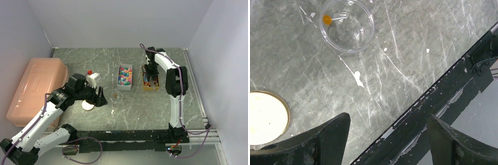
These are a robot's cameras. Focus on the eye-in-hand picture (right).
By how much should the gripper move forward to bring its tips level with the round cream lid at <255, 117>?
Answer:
5.5 cm
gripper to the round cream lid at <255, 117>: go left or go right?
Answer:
Left
